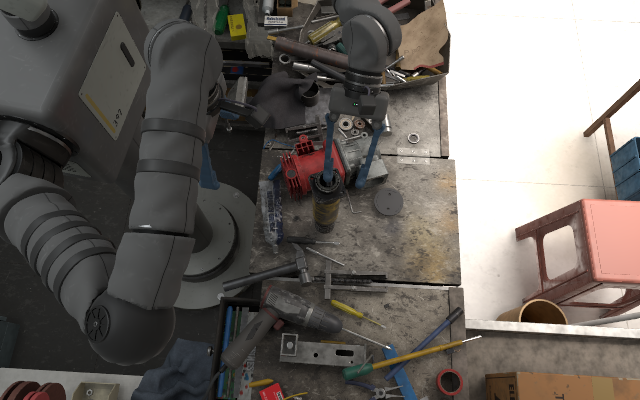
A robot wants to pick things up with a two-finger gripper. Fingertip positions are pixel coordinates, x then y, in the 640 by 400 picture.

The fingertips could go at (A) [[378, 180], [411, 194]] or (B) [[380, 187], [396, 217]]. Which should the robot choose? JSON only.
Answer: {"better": "B", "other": "slips"}

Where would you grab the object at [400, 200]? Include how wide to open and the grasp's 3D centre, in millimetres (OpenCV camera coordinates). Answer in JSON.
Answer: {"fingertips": [[372, 195], [405, 209]], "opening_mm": 90, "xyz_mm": [172, 6, 1207]}

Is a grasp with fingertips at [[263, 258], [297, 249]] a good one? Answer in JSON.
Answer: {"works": false, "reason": "slips"}

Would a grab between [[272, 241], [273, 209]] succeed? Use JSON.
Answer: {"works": false, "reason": "too_narrow"}

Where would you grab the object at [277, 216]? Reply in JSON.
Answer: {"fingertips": [[257, 226], [288, 220]]}

